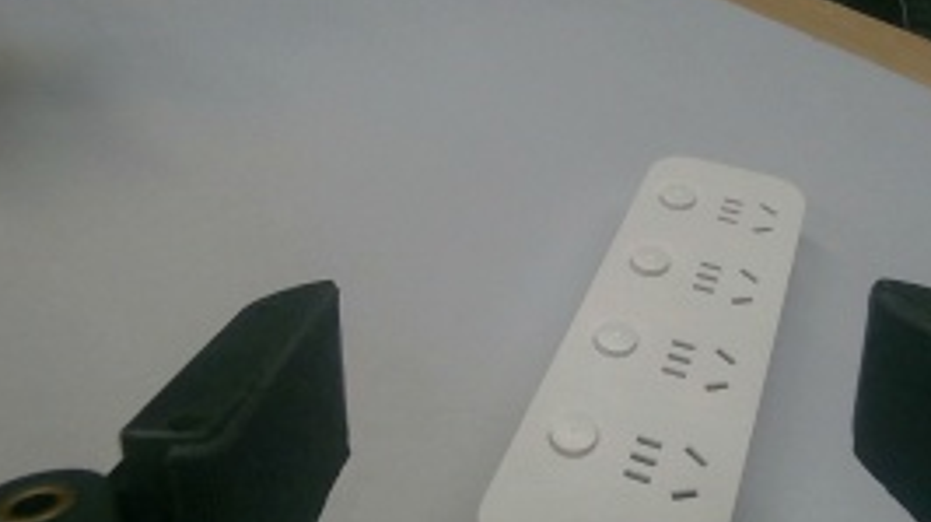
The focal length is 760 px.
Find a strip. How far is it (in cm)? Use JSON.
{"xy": [652, 387], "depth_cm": 24.5}
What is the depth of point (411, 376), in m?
0.29
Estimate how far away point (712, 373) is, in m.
0.25
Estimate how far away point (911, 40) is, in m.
0.51
